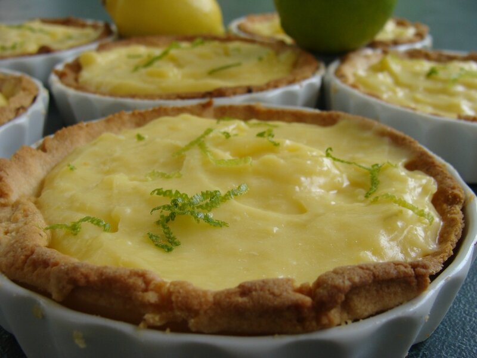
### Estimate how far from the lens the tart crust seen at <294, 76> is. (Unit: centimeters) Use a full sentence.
The tart crust seen at <294, 76> is at a depth of 33.0 centimeters.

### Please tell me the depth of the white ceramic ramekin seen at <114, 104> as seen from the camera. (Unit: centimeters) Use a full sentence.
The white ceramic ramekin seen at <114, 104> appears at a camera distance of 31.3 centimeters.

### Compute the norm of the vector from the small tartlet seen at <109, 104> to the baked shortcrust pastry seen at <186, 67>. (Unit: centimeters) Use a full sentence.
The small tartlet seen at <109, 104> and the baked shortcrust pastry seen at <186, 67> are 4.6 centimeters apart.

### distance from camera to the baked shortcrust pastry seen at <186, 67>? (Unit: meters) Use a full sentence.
The depth of the baked shortcrust pastry seen at <186, 67> is 0.345 meters.

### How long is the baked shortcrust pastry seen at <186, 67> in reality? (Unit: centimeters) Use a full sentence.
The physical length of the baked shortcrust pastry seen at <186, 67> comes to roughly 11.4 centimeters.

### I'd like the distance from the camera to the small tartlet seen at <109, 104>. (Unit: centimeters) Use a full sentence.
The depth of the small tartlet seen at <109, 104> is 31.4 centimeters.

